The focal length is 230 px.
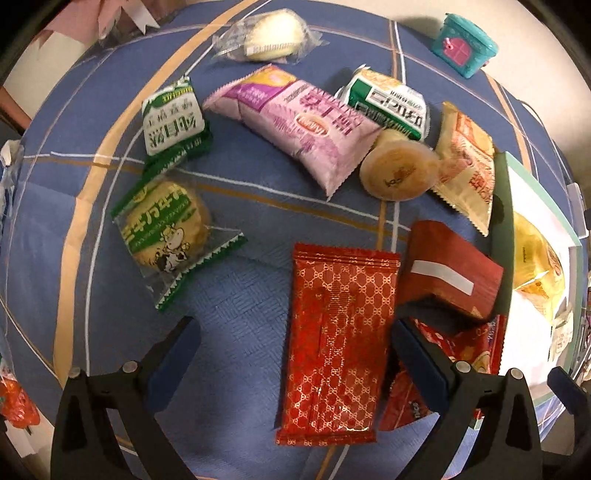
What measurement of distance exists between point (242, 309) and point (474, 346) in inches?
5.43

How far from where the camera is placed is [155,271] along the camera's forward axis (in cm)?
10.8

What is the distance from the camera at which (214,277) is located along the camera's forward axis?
0.388 ft

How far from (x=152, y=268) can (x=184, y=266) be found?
0.02 m

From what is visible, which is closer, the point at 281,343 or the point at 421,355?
the point at 421,355

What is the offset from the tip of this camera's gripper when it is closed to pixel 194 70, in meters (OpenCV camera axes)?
(-0.092, -0.203, 0.012)

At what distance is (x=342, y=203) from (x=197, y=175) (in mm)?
90

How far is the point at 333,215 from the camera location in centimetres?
12.8

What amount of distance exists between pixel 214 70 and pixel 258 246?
0.17m

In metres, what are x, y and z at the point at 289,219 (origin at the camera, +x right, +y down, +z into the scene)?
(-0.003, -0.019, 0.126)

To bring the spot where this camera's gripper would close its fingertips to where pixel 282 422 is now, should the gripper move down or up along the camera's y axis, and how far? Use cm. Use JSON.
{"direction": "down", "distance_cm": 6.4}

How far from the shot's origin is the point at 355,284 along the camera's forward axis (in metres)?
0.12

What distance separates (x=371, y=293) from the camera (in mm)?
114

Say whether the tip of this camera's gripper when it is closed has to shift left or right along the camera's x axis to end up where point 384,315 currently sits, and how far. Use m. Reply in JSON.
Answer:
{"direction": "right", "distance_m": 0.048}

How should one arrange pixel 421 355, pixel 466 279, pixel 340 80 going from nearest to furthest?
pixel 421 355, pixel 466 279, pixel 340 80

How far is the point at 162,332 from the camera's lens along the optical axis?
111mm

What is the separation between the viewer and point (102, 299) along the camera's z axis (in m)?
0.11

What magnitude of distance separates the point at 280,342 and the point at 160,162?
12.5 cm

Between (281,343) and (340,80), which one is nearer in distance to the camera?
(281,343)

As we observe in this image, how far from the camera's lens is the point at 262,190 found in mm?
127

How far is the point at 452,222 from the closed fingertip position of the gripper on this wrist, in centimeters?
12.6

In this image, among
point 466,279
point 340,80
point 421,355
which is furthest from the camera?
point 340,80

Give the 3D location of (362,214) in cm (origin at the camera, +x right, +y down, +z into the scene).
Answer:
(4.0, -2.3, 12.9)

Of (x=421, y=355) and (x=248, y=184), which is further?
(x=248, y=184)

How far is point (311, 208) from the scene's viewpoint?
128mm

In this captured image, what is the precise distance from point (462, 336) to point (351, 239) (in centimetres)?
9.8

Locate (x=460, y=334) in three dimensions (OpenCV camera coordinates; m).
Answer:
(0.109, 0.053, 0.113)
